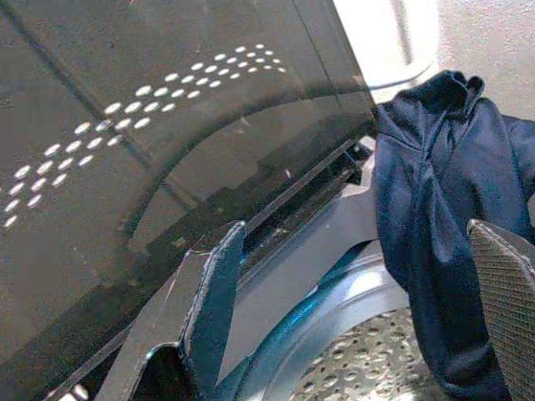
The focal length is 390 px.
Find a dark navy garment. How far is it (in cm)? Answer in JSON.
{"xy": [458, 162], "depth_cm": 33.5}
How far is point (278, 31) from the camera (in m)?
0.34
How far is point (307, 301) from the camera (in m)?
0.45
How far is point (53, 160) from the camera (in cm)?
24.9
